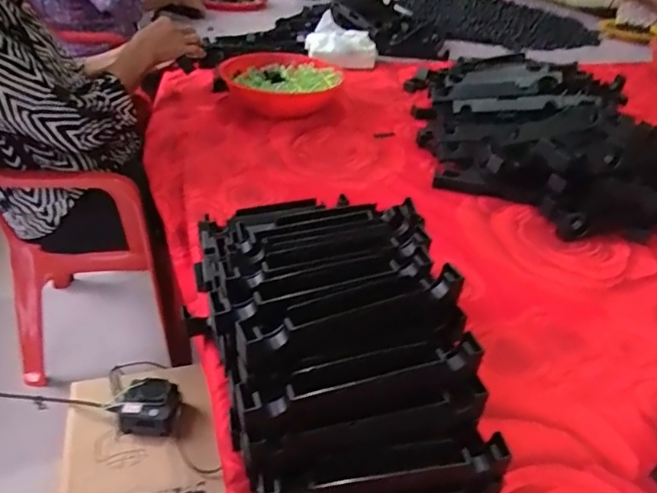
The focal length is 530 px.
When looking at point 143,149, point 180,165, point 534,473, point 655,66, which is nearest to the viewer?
point 534,473

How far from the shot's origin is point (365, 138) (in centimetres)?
107.9

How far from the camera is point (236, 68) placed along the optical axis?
123.2 centimetres

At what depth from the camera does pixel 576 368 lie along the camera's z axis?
23.35 inches

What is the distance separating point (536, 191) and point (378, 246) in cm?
52.1

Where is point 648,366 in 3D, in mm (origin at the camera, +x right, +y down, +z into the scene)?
(357, 134, 594)

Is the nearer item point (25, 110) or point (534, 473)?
point (534, 473)

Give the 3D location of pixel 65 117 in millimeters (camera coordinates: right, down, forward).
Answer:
(-414, -204, 840)

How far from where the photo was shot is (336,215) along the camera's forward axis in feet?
1.805

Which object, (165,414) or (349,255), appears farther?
(165,414)

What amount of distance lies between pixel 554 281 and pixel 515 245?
0.088 meters

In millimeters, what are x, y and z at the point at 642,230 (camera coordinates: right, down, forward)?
(496, -26, 841)

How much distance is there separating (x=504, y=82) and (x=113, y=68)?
0.804 meters

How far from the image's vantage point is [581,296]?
707 mm

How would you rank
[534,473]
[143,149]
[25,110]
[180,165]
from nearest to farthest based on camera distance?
[534,473]
[25,110]
[180,165]
[143,149]

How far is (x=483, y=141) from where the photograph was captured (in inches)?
38.05

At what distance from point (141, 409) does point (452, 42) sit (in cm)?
175.3

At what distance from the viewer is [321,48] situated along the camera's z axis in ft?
5.075

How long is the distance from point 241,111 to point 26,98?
0.424 m

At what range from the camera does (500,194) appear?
0.916 metres

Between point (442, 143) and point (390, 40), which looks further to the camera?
point (390, 40)

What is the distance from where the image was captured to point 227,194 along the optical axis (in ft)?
2.791

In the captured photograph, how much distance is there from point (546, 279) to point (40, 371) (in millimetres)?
1036
